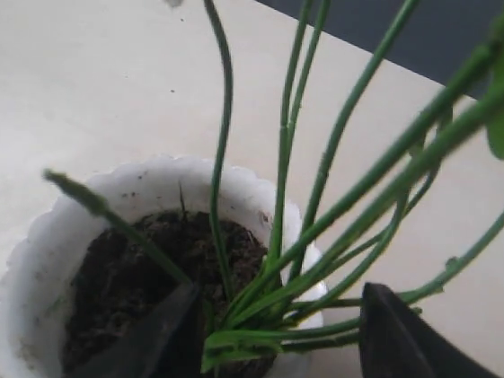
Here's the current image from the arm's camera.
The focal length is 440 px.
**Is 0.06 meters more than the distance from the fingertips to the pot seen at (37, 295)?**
no

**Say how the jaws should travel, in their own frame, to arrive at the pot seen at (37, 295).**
left 3.9 inches, then down 1.1 inches, then forward 2.1 inches

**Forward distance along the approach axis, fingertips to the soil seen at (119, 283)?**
approximately 3.0 inches

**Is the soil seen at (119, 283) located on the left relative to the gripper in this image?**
yes

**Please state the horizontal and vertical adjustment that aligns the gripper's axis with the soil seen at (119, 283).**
left 3.0 inches, then down 1.4 inches

